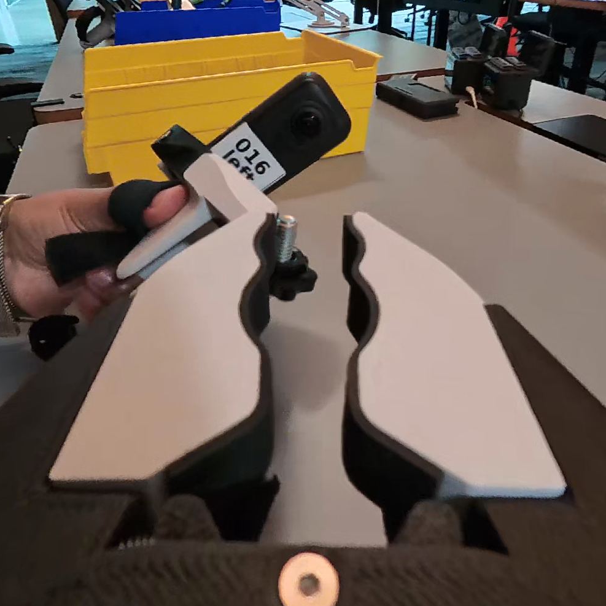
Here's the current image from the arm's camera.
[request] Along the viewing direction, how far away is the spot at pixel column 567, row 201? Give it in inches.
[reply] That's 16.7 inches.
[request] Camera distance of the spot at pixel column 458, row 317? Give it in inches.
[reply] That's 3.7 inches.
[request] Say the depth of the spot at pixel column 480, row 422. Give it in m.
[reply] I'd say 0.075 meters.
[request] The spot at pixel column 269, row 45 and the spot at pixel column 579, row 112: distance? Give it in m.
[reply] I get 0.421 meters.
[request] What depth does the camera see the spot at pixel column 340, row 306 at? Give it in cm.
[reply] It's roughly 32.2 centimeters from the lens.
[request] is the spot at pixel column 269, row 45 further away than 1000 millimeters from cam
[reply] no
